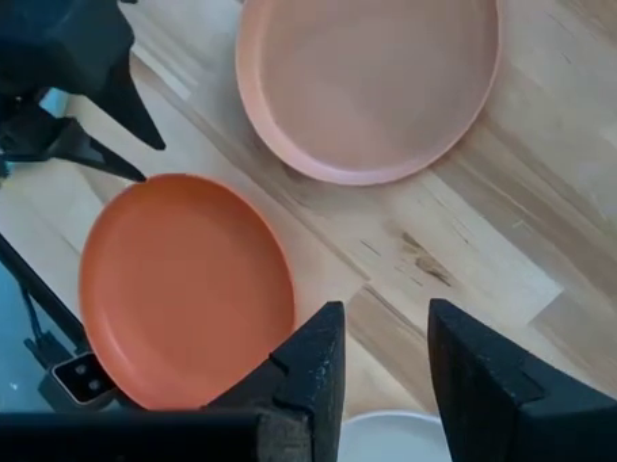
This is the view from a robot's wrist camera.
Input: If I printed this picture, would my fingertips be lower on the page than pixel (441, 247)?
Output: yes
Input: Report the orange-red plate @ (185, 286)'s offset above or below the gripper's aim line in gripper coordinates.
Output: down: 107 mm
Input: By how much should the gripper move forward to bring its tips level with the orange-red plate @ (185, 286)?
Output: 238 mm
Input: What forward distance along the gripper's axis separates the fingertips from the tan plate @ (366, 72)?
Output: 247 mm
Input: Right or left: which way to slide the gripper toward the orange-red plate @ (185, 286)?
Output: left
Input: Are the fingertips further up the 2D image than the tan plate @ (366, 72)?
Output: no
